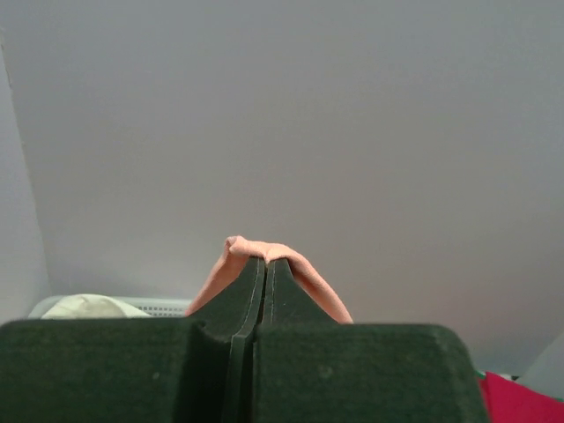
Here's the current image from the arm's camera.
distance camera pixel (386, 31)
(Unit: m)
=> 0.493 m
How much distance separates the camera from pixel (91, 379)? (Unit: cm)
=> 3.1 cm
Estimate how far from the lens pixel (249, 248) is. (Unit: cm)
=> 14.1 cm
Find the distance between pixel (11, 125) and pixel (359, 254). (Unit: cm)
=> 64.0 cm
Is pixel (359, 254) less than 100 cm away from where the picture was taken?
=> Yes
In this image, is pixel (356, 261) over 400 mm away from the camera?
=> Yes
